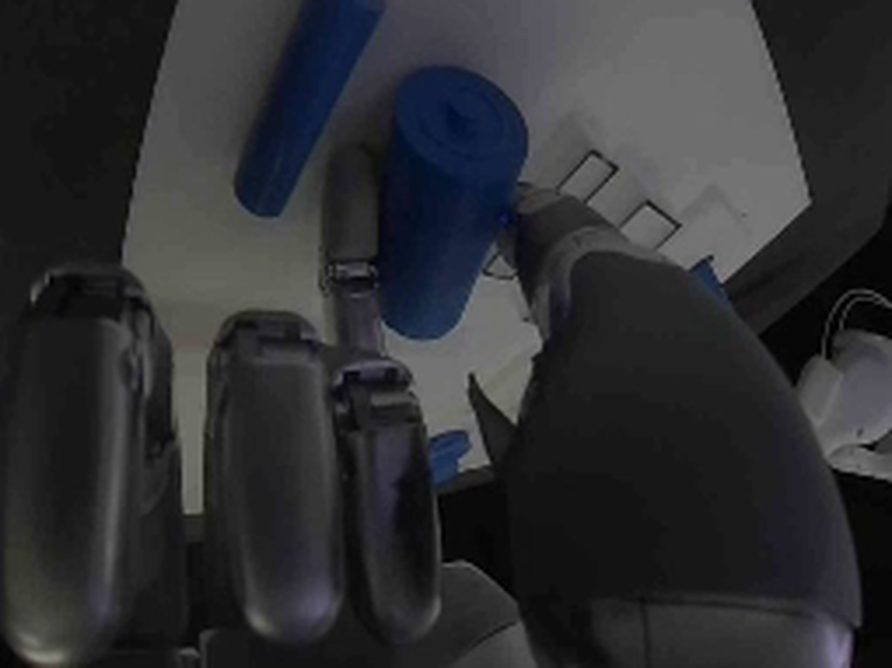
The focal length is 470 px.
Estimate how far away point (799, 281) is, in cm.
48.2
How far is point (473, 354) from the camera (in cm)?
24.8
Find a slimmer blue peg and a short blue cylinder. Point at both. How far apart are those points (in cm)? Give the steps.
Slimmer blue peg: at (309, 85), depth ~ 8.7 cm
Short blue cylinder: at (449, 197), depth ~ 10.2 cm
Offset in the image plane ~ 3.2 cm
Depth offset = 10.2 - 8.7 = 1.5 cm
Distance = sqrt(offset in the image plane**2 + depth offset**2) = sqrt(3.2**2 + 1.5**2) = 3.5 cm
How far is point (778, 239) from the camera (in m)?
0.330
